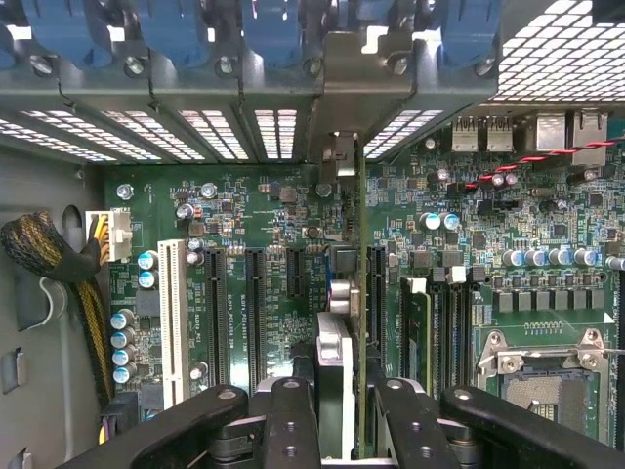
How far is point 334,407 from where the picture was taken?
11.9 cm

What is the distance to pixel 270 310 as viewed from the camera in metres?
0.201

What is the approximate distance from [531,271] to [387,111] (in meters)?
0.153

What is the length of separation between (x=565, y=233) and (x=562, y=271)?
0.83 inches

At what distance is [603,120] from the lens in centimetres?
17.6

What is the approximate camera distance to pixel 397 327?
20.6 cm

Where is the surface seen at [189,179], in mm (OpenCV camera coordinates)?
(-62, -31, 196)

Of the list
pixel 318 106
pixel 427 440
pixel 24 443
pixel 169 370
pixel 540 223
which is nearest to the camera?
pixel 427 440

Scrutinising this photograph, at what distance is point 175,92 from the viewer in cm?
8.9

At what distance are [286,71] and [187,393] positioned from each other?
0.549 feet

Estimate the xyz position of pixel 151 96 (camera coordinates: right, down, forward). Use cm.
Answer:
(-3.8, -3.4, 9.0)

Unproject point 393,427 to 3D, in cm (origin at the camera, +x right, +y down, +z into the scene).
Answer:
(1.8, 4.2, 8.5)

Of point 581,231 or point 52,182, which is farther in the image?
point 581,231

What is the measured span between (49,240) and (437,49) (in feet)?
0.433

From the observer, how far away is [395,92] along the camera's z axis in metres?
0.093

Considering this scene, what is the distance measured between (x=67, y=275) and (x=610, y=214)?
26.5 centimetres

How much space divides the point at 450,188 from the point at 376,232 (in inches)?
1.80

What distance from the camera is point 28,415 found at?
14.5 cm

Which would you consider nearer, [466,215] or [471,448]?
[471,448]

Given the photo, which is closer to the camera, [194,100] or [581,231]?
[194,100]

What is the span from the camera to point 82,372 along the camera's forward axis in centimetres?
18.2

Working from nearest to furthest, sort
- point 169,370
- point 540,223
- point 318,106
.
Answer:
1. point 318,106
2. point 169,370
3. point 540,223

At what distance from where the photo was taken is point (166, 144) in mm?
145
